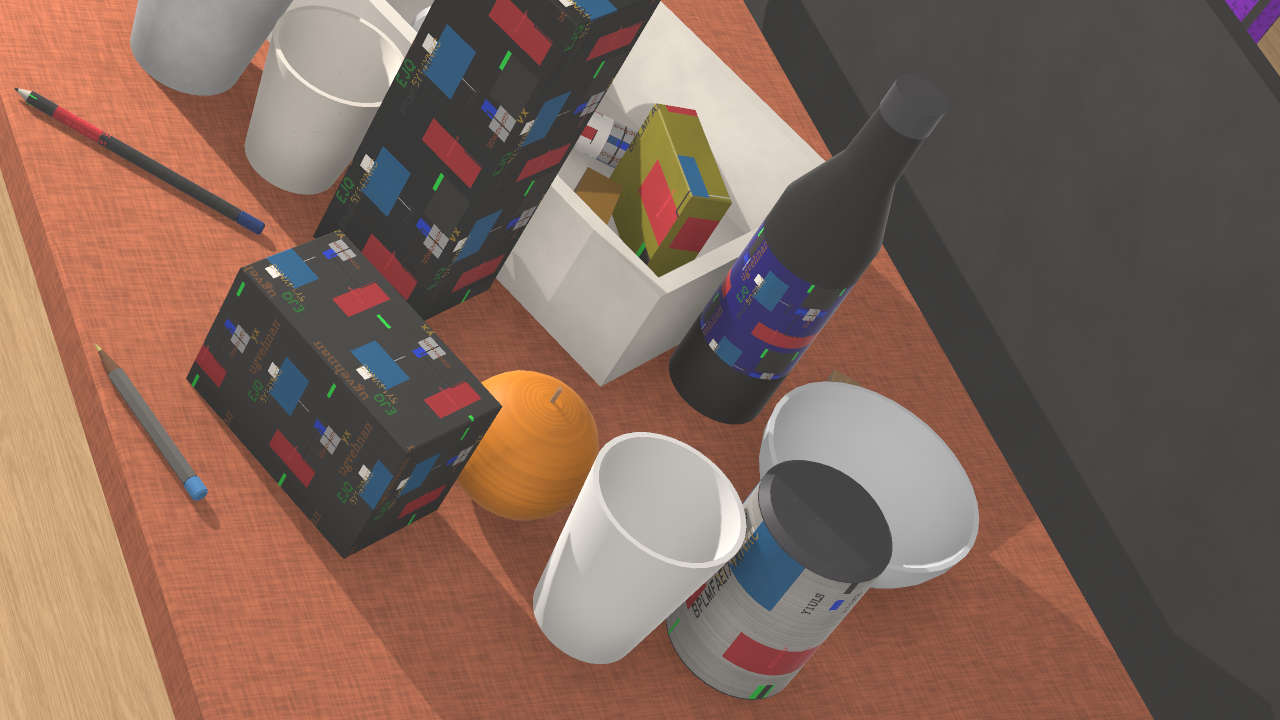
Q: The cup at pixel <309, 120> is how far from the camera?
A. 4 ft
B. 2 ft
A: A.
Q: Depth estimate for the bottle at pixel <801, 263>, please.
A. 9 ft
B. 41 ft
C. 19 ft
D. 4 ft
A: D.
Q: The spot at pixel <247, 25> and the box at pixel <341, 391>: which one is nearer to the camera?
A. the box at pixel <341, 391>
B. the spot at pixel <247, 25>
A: A.
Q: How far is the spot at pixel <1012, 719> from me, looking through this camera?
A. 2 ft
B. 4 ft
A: B.
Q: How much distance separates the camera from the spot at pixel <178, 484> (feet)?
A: 4 ft
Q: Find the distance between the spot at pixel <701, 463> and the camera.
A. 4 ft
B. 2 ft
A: A.
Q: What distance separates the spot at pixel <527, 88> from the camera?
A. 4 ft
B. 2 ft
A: A.
